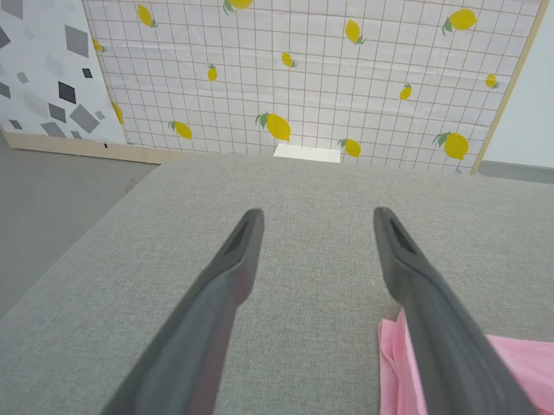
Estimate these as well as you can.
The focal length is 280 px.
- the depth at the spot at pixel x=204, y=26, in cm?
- Roughly 76.0 centimeters from the viewpoint.
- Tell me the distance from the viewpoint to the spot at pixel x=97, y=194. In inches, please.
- It's about 37.8 inches away.
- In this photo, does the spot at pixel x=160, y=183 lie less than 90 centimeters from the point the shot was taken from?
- yes
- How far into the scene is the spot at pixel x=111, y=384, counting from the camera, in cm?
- Roughly 20.5 centimeters from the viewpoint.
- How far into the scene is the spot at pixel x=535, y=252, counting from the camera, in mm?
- 269 millimeters or so.
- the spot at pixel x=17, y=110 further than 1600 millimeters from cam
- no
